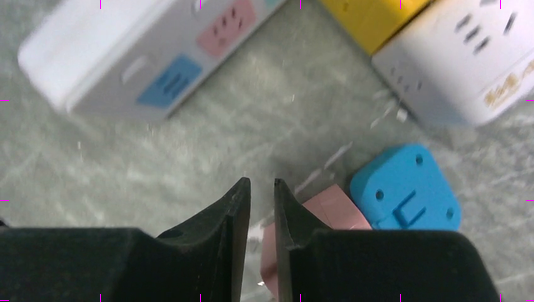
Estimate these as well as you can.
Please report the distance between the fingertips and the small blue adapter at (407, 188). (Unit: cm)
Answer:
Approximately 8.5 centimetres.
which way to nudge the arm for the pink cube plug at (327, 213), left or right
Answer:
Right.
